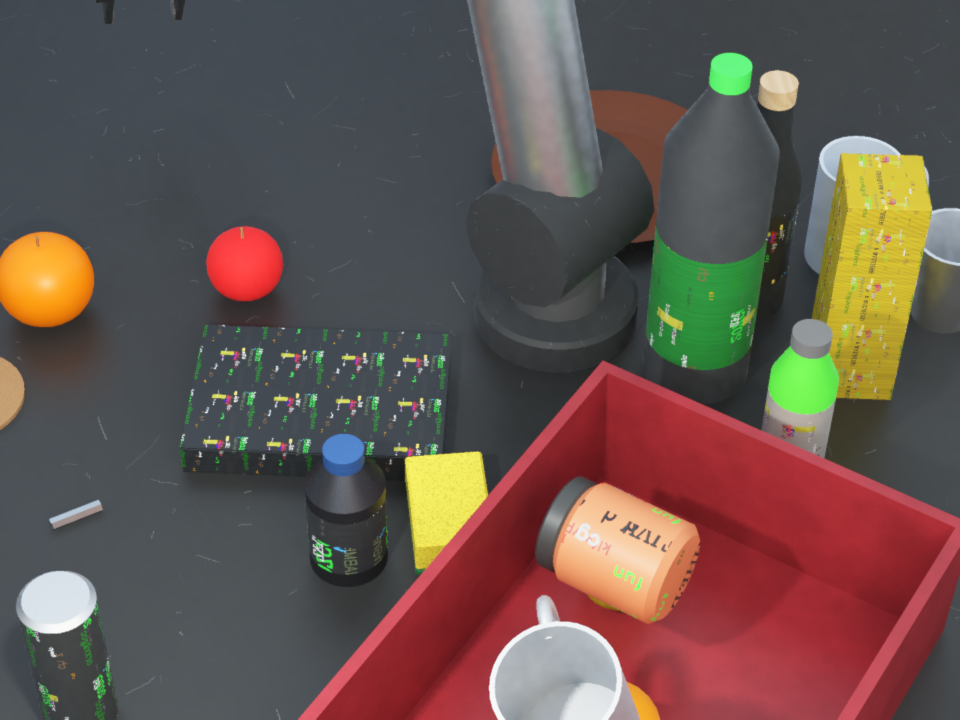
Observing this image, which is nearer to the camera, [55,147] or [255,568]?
[255,568]

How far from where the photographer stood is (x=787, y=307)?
174.7 cm

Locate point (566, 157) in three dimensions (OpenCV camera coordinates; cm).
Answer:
(6.8, -15.9, 157.8)

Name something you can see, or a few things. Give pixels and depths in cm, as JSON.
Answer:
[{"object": "bottle", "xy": [710, 239], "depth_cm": 153.6}]

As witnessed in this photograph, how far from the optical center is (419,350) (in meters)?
1.664

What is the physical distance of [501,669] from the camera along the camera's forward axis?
1277mm

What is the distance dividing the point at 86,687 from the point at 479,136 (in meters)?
0.741

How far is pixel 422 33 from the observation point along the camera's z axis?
2.029 meters

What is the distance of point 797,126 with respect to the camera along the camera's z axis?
192.8 cm

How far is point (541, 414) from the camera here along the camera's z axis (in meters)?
1.652

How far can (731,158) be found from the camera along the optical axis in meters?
1.493

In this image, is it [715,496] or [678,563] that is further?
[715,496]

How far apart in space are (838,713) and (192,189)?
30.67 inches

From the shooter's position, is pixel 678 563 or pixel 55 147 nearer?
pixel 678 563

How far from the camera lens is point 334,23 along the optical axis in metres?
2.039

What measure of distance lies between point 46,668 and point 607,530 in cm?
39.2

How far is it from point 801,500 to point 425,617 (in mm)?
300

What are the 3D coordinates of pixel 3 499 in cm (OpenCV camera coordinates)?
(-37.3, 10.9, 158.0)
